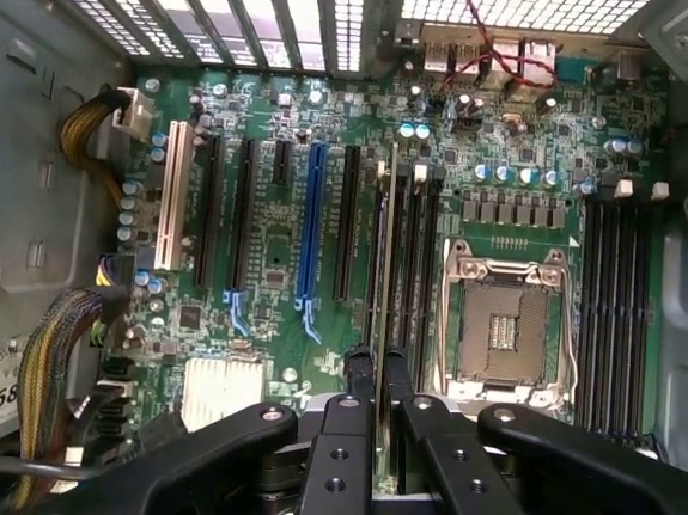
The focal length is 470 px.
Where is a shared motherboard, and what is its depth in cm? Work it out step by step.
Position in the image: (308, 219)
Edge pixels: (120, 242), (659, 245)
Size in pixels = √((659 - 120)² + (245 - 242)²) = 539 px
Real size ≈ 31.7 cm
Depth = focal length × real size / size in pixels = 470 × 31.7 / 539 = 27.6 cm
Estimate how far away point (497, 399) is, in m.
0.265
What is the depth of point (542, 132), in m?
0.280
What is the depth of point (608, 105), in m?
0.281
